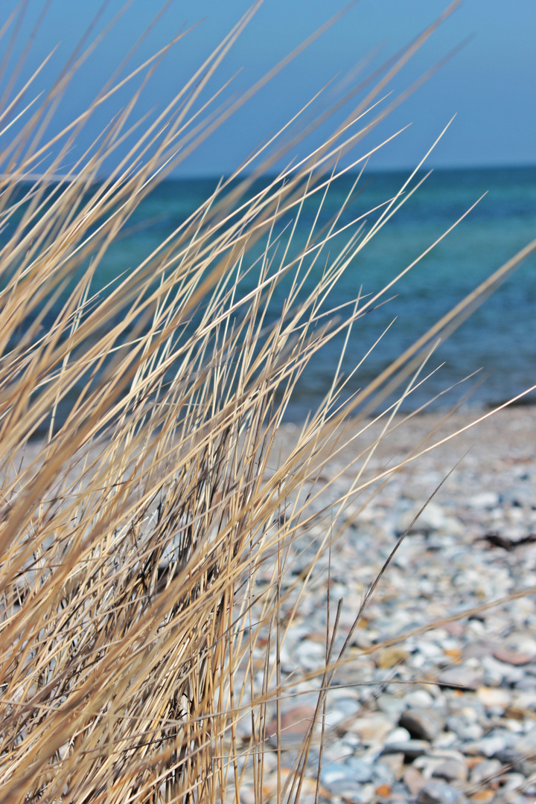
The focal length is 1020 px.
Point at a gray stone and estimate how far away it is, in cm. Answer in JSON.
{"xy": [345, 774], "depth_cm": 117.6}
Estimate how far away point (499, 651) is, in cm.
140.0
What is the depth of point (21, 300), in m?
0.733
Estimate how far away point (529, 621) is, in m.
1.475
